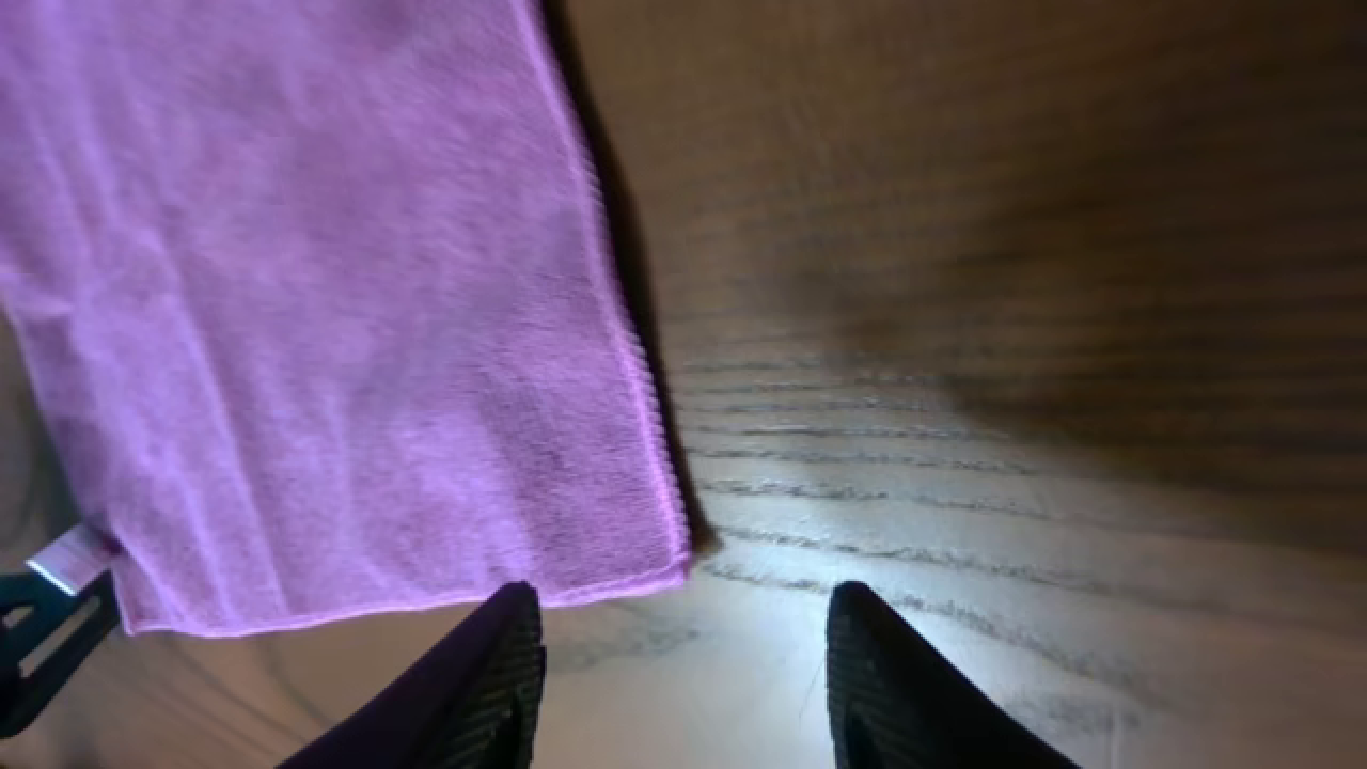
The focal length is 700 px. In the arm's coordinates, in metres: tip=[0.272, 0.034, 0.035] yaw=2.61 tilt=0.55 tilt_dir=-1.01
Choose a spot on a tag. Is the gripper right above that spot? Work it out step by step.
Tag: pixel (73, 558)
Where the gripper would land: (798, 516)
Offset right in the image: about -0.304 m
Offset up in the image: about -0.072 m
Image right, in the arm's axes = (cos(yaw), sin(yaw)) = (cos(2.61), sin(2.61)) = (-0.862, 0.507)
Image up, in the arm's axes = (-sin(yaw), cos(yaw)) = (-0.507, -0.862)
Move = offset right * image right + offset up * image up = -0.304 * (-0.862, 0.507) + (-0.072) * (-0.507, -0.862) = (0.299, -0.092) m
New position = tip + move = (0.272, 0.034) + (0.299, -0.092) = (0.571, -0.058) m
Length of the move = sqrt(0.299^2 + (-0.092)^2) = 0.313 m
Lined up (within 0.02 m)? 0.313 >= 0.02, so no
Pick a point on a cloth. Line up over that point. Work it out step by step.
Cloth: pixel (310, 295)
Where the gripper would land: (798, 516)
Offset right in the image: about -0.153 m
Offset up in the image: about 0.039 m
Image right, in the arm's axes = (cos(yaw), sin(yaw)) = (cos(2.61), sin(2.61)) = (-0.862, 0.507)
Image up, in the arm's axes = (-sin(yaw), cos(yaw)) = (-0.507, -0.862)
Move = offset right * image right + offset up * image up = -0.153 * (-0.862, 0.507) + 0.039 * (-0.507, -0.862) = (0.112, -0.111) m
New position = tip + move = (0.272, 0.034) + (0.112, -0.111) = (0.384, -0.077) m
Length of the move = sqrt(0.112^2 + (-0.111)^2) = 0.158 m
Lined up to begin with (within 0.02 m)? 0.158 >= 0.02, so no
